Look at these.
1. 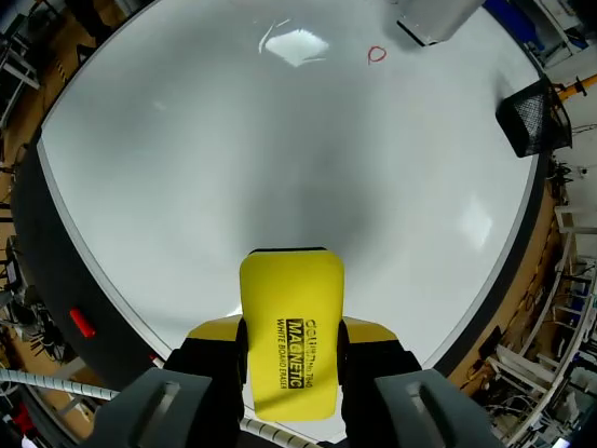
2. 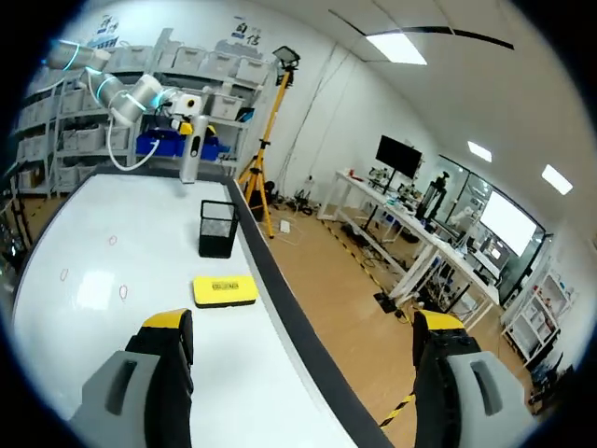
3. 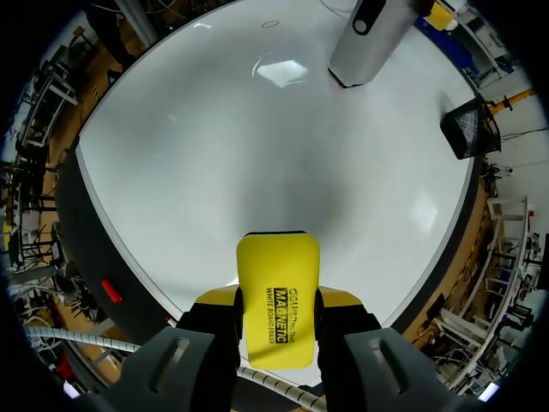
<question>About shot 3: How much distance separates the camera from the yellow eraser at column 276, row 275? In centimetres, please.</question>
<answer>9.1cm.</answer>
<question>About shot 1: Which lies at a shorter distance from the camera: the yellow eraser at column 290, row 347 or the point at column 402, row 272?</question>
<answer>The yellow eraser at column 290, row 347.</answer>
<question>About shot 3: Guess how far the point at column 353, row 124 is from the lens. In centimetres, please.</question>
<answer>17.4cm.</answer>
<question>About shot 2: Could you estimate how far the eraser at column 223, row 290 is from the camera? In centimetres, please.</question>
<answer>29.0cm.</answer>
